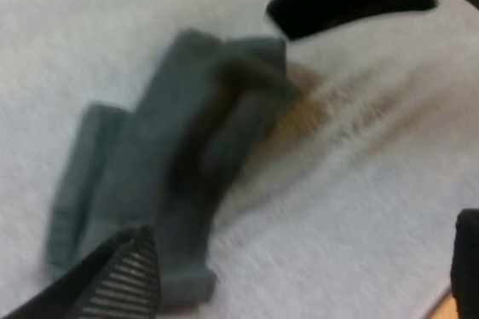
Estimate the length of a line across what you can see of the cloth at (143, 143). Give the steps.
True span ≈ 13.2 cm
Endpoints: (83, 118), (231, 181)
Span in pixels = √((231 − 83)² + (181 − 118)²) = 161 px
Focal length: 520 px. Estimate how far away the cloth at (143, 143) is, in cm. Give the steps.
Distance from the camera = focal length × true span ÷ span in pixels = 520 × 13.2 ÷ 161 = 42.6 cm
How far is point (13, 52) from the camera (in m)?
0.450
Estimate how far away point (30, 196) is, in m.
0.380
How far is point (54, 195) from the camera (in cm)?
38.6
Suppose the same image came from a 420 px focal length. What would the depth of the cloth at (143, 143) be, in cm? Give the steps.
Distance from the camera = focal length × true span ÷ span in pixels = 420 × 13.2 ÷ 161 = 34.4 cm
